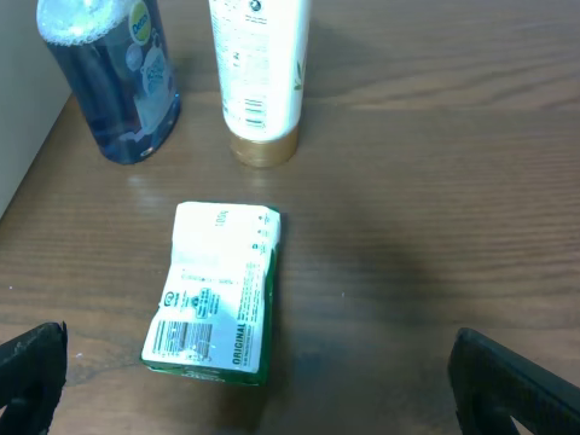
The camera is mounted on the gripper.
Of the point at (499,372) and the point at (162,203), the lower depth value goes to the point at (499,372).
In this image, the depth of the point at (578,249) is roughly 23.7cm.
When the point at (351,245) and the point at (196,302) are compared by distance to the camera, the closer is the point at (196,302).
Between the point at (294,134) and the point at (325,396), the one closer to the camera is the point at (325,396).
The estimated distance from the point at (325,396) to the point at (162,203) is 14.6cm.
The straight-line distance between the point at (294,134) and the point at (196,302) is 12.7cm.
